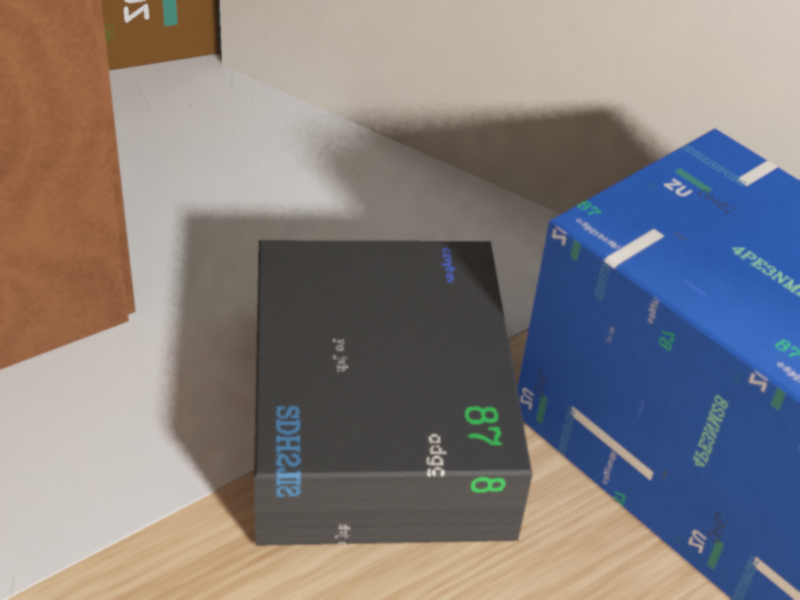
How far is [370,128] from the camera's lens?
470 millimetres

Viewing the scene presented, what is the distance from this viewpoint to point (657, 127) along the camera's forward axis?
40.0cm

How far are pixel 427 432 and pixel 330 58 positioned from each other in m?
0.183

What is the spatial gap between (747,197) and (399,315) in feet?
0.326

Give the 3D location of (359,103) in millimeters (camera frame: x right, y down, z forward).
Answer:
(-15, -72, 466)

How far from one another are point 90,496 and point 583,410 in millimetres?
135

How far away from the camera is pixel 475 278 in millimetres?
371

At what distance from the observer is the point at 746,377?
0.293 metres

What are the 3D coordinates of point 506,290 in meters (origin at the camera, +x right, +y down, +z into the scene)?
(0.034, -0.003, 0.412)

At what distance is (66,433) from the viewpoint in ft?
1.175

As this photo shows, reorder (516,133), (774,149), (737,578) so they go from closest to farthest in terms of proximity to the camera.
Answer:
(737,578), (774,149), (516,133)

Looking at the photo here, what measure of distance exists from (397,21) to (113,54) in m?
0.118

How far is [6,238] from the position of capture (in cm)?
34.5

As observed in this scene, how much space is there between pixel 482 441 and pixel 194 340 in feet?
0.348

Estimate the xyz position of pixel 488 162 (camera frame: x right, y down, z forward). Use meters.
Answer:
(0.031, -0.048, 0.447)

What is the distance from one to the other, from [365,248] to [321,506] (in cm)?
8.7

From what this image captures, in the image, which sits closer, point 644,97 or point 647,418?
point 647,418

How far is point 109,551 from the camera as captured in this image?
1.088 ft

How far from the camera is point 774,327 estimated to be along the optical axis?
0.299m

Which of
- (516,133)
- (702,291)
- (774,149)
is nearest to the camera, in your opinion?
(702,291)

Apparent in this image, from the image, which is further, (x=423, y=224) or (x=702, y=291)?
(x=423, y=224)

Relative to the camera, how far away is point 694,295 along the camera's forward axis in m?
0.305

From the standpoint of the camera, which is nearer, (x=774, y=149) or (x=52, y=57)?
(x=52, y=57)
